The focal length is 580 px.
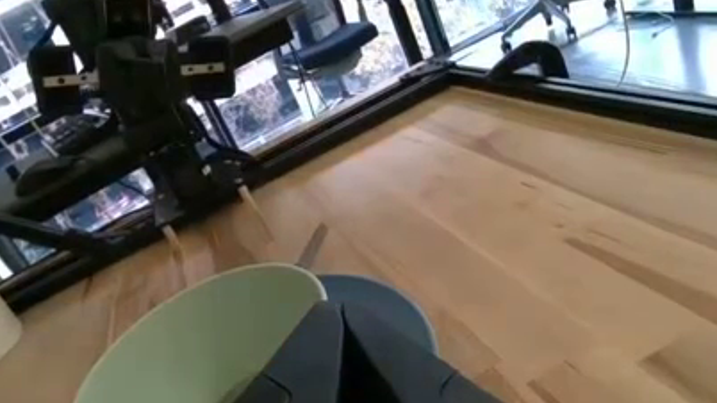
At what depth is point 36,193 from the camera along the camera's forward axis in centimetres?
102.1

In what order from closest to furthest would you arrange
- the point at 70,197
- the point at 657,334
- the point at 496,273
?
the point at 657,334 < the point at 496,273 < the point at 70,197

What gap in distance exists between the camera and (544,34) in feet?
12.124

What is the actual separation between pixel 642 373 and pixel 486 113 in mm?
417

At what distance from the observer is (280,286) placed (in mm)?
347

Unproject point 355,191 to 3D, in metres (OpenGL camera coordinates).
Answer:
(-0.005, 0.010, -0.618)

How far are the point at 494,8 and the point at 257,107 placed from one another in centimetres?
159.7

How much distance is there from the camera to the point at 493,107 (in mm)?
679

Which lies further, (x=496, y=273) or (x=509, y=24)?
(x=509, y=24)

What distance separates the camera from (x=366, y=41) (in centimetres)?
329.6

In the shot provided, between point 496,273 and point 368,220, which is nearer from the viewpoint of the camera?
point 496,273

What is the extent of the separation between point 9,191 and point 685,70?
8.909ft

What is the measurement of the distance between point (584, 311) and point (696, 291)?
0.184 ft

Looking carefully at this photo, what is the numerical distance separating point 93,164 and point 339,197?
0.650 m

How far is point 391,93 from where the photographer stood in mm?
838

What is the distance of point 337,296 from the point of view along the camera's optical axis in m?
0.406

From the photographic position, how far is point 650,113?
0.506 meters

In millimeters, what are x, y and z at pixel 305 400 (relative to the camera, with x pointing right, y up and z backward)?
(-6, -23, -66)

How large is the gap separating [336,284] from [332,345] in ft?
1.084

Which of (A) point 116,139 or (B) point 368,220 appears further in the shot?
(A) point 116,139

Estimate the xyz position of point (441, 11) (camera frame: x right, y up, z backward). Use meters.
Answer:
(0.484, 1.143, -3.627)

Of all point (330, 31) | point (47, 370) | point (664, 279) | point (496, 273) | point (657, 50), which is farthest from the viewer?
point (330, 31)

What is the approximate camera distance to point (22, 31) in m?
3.082
